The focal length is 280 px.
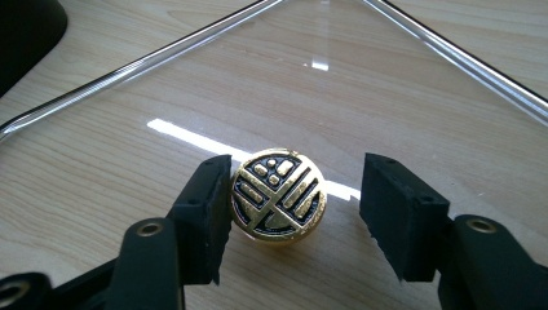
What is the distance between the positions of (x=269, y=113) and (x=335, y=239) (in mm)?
70

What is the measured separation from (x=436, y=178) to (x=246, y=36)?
133 millimetres

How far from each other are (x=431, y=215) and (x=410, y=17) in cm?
14.8

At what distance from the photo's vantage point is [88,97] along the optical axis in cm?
16.3

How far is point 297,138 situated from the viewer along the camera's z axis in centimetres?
13.6

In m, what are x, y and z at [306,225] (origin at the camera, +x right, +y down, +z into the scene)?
(0.009, 0.020, 0.078)

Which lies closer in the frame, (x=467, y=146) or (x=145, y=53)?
(x=467, y=146)

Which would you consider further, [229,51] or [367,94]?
[229,51]

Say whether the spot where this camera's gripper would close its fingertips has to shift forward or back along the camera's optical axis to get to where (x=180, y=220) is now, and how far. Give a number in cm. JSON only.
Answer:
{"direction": "back", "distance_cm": 4.5}

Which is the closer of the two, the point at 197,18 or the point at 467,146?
the point at 467,146

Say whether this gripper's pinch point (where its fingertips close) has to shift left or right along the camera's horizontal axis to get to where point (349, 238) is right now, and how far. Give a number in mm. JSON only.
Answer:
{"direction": "right", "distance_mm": 21}

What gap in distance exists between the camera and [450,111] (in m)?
0.135

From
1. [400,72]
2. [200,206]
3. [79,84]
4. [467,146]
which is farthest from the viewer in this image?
[79,84]

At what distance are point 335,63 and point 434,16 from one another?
71mm

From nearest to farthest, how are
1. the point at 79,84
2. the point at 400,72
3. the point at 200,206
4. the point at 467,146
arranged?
the point at 200,206, the point at 467,146, the point at 400,72, the point at 79,84

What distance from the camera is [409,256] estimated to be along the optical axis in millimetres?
69

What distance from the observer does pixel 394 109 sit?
13.9 centimetres

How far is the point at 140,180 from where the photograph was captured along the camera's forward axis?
0.134 metres

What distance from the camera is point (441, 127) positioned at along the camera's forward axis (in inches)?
5.18

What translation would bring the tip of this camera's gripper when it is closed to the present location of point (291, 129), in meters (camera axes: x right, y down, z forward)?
(0.000, -0.019, 0.027)

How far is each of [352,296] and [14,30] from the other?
9.08 inches

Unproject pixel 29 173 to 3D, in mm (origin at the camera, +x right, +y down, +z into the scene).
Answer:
(-124, 10, 142)

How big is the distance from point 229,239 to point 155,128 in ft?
0.239

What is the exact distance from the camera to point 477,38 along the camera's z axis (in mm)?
156

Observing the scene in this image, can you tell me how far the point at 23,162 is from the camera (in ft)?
0.477

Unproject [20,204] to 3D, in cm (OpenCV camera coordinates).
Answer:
(-12.1, 2.4, 13.3)

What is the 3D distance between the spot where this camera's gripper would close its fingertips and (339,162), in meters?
0.026
